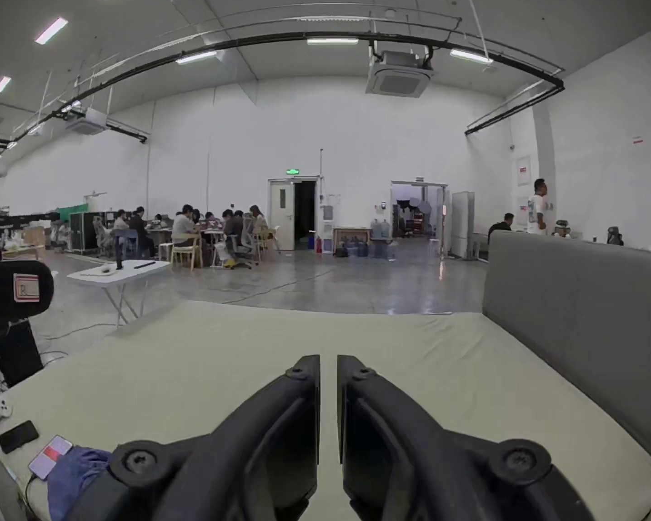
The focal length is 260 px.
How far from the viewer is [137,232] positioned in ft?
15.74

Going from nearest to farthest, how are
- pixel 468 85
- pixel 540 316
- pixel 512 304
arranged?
1. pixel 540 316
2. pixel 512 304
3. pixel 468 85

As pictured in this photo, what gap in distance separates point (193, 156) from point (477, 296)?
8062 mm

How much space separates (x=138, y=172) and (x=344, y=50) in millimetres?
7456

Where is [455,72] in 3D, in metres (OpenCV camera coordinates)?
(3.620, -5.136, 5.287)

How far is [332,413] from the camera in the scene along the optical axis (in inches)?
26.26

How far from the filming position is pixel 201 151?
267.22 inches

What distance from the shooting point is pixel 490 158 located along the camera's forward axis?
6486mm

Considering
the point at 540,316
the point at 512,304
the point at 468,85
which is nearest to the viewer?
the point at 540,316

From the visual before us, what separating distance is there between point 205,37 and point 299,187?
479.6 cm

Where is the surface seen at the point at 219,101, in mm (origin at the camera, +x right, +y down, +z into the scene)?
(-3262, -4815, 6484)

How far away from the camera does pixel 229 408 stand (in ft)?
2.13

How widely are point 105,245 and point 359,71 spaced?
839.1 cm

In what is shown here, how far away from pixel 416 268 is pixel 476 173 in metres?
3.99

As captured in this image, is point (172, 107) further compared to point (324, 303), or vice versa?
point (172, 107)

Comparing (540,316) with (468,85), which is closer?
(540,316)

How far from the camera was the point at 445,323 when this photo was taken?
4.171ft

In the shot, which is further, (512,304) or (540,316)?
(512,304)

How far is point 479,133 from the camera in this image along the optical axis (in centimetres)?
637.4

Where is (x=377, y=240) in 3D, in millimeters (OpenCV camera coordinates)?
(1304, -501, 6367)

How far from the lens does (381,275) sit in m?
4.58

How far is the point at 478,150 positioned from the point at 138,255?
967.8 cm

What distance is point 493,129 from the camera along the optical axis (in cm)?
629.6
